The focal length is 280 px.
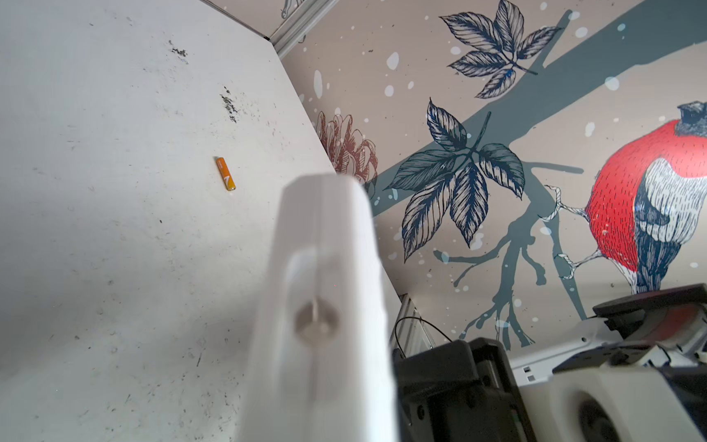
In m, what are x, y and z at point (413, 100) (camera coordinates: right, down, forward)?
(0.139, -0.265, 0.662)

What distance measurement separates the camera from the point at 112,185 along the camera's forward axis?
0.241 m

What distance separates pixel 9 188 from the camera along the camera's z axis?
0.596 feet

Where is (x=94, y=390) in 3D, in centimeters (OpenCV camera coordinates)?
(-17.8, 10.8, 18.0)

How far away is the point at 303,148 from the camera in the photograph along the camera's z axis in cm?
60.0

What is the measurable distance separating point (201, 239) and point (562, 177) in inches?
26.38

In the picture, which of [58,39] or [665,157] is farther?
[665,157]

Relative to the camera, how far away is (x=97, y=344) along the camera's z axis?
0.622ft

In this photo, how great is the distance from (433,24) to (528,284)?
58.4 cm

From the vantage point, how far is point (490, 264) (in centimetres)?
67.7

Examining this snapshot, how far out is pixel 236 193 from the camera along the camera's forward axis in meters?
0.374

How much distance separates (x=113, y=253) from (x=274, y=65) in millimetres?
574

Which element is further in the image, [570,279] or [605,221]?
[570,279]

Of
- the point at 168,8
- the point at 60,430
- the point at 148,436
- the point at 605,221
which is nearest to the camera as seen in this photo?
the point at 60,430

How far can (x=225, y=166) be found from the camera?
364 mm

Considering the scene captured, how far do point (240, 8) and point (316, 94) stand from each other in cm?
24.3

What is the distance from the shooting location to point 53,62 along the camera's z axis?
24.0 centimetres

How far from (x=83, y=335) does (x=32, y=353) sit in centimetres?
2.5

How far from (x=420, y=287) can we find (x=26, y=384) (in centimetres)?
70.9

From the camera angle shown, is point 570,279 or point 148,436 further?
point 570,279

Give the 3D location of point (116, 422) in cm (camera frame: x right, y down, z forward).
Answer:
(-16.5, 13.1, 18.3)

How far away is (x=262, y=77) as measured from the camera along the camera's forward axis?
1.896ft

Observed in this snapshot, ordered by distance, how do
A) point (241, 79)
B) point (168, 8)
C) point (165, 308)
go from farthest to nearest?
point (241, 79) → point (168, 8) → point (165, 308)
